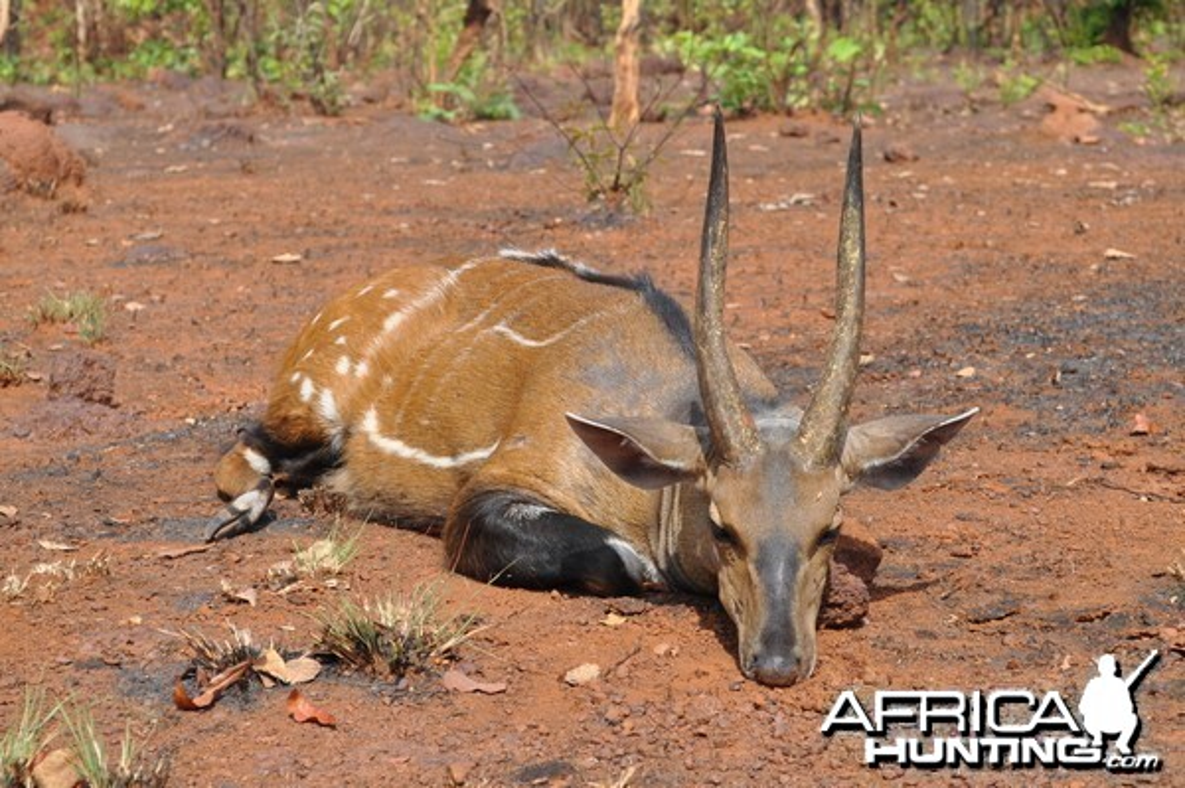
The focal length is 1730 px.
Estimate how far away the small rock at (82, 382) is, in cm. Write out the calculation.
Edges: (47, 377), (116, 377)
Real size ≈ 30.2 cm
Size in the image = 116 - 47 = 69 px
Distance = focal length × real size / size in the image = 1730 × 30.2 / 69 = 757.2 cm
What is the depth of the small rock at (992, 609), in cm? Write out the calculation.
Edges: (966, 615), (1019, 605)
Real size ≈ 15.4 cm
Size in the image = √((1019 - 966)² + (615 - 605)²) = 54 px
Distance = focal length × real size / size in the image = 1730 × 15.4 / 54 = 493.4 cm
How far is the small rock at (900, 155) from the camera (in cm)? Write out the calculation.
Edges: (881, 155), (918, 155)
Real size ≈ 29.4 cm
Size in the image = 918 - 881 = 37 px
Distance = focal length × real size / size in the image = 1730 × 29.4 / 37 = 1374.6 cm
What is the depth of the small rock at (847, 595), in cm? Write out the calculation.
Edges: (837, 562), (837, 629)
Real size ≈ 18.4 cm
Size in the image = 629 - 562 = 67 px
Distance = focal length × real size / size in the image = 1730 × 18.4 / 67 = 475.1 cm
